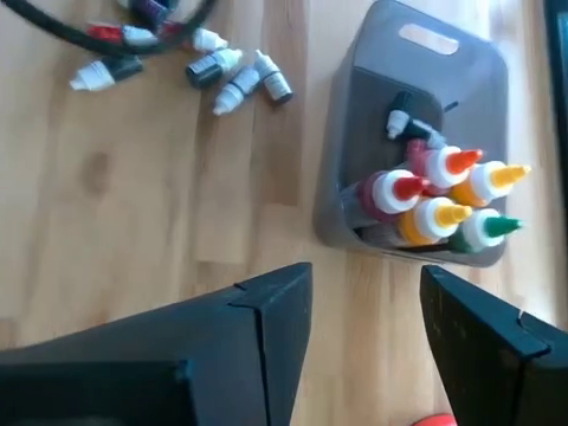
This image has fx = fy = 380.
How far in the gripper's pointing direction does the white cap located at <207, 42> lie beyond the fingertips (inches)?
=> 9.3 in.
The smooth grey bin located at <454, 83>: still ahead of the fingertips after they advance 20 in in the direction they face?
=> No.
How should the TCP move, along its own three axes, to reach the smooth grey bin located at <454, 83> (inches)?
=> Right by 4.1 in; up by 1.7 in; forward by 11.5 in.
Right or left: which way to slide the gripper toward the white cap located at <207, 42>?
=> Left.
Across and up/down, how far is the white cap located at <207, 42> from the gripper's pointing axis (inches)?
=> Left by 4.4 in; up by 3.0 in.
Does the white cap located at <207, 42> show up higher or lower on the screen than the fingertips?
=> Higher.
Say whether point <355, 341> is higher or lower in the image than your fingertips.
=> Lower.
